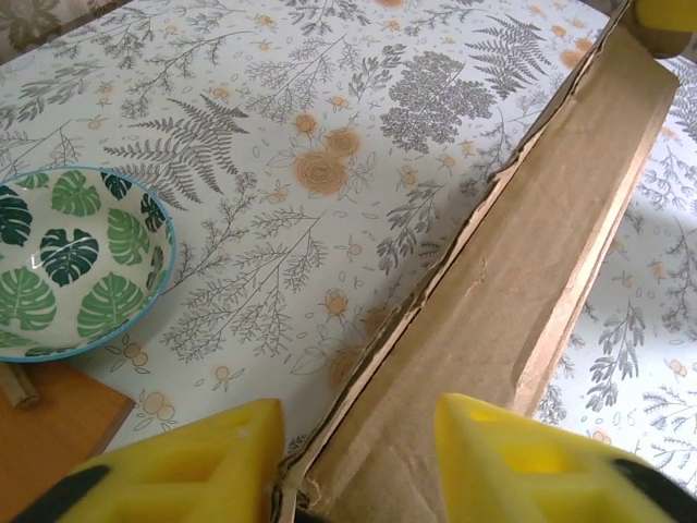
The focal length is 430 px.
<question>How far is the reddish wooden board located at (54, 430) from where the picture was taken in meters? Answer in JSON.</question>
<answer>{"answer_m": 0.227}</answer>
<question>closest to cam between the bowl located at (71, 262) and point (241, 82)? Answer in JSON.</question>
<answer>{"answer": "bowl located at (71, 262)"}</answer>
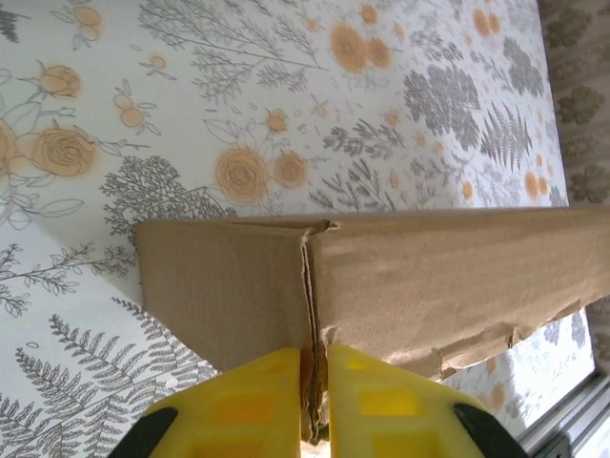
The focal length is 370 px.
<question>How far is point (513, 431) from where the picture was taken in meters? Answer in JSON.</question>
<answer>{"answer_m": 0.437}</answer>
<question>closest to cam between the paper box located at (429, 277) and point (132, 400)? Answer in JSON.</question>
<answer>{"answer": "paper box located at (429, 277)"}</answer>
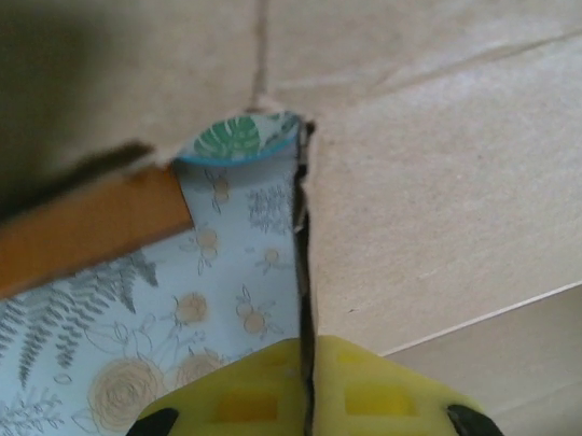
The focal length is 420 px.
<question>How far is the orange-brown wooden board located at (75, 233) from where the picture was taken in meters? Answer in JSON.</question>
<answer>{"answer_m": 0.248}</answer>
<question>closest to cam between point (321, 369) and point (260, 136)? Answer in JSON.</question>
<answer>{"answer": "point (321, 369)"}</answer>
